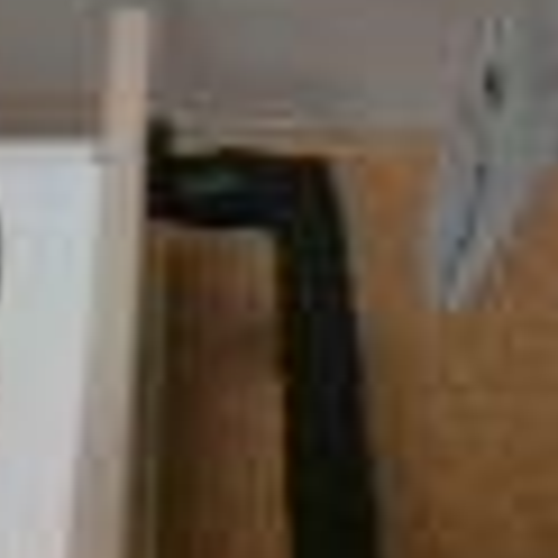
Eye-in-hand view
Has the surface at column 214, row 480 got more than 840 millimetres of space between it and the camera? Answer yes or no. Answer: no
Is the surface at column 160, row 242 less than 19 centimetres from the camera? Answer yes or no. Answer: no
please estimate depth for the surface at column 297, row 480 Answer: 31.8 centimetres
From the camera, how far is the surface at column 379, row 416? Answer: 50.9 centimetres
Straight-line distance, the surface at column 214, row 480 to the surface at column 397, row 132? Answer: 26.0 centimetres
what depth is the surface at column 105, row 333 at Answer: 31.8 centimetres
